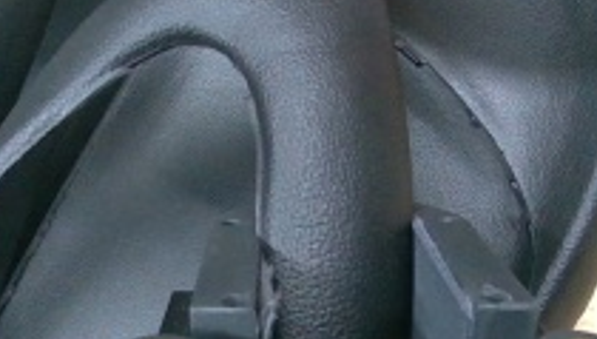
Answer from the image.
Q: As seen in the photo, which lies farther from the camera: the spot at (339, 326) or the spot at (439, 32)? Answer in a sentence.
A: Of the two, the spot at (339, 326) and the spot at (439, 32), the farther is the spot at (439, 32).
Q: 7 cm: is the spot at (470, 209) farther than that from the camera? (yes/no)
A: yes
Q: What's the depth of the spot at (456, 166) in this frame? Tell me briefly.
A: The camera depth at the spot at (456, 166) is 12.5 cm.
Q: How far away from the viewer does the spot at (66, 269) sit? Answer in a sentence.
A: The image puts the spot at (66, 269) at a depth of 14.3 cm.
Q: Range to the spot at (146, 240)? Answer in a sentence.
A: From the viewpoint of this photo, the spot at (146, 240) is 13.8 cm away.
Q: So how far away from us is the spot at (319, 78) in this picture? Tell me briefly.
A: The depth of the spot at (319, 78) is 8.9 cm.
